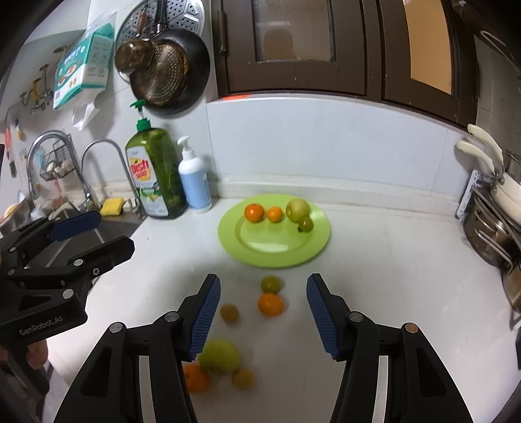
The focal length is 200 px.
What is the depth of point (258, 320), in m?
0.261
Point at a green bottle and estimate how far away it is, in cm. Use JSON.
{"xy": [150, 153], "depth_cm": 35.5}
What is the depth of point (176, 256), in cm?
36.7
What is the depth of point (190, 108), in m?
0.398
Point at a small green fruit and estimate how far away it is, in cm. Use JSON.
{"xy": [219, 357], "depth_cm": 18.1}
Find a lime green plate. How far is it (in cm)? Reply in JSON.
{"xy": [263, 244], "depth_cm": 37.7}
